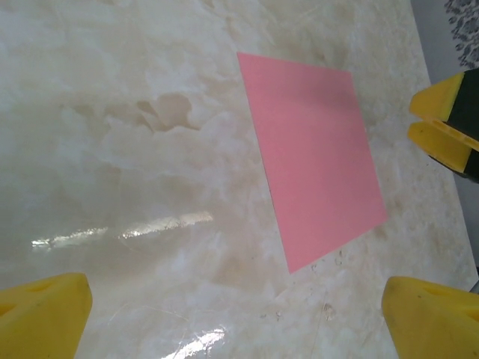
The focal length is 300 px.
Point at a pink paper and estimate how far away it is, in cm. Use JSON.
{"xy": [328, 202], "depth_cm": 28.9}
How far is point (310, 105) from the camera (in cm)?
30.0
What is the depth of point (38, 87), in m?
0.150
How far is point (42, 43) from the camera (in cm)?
15.4
